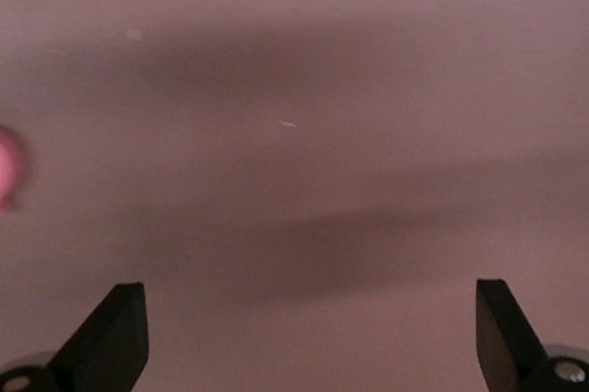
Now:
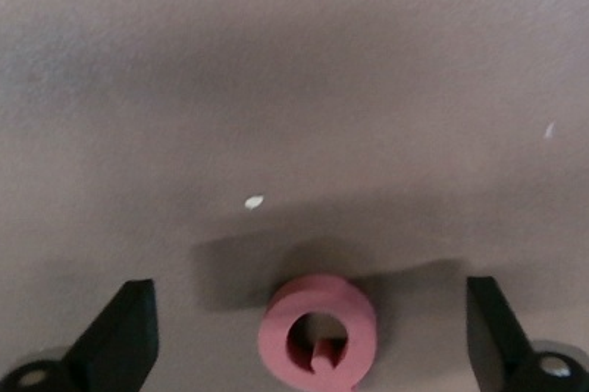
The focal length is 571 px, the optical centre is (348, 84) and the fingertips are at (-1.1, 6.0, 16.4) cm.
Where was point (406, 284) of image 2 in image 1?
[48, 142]
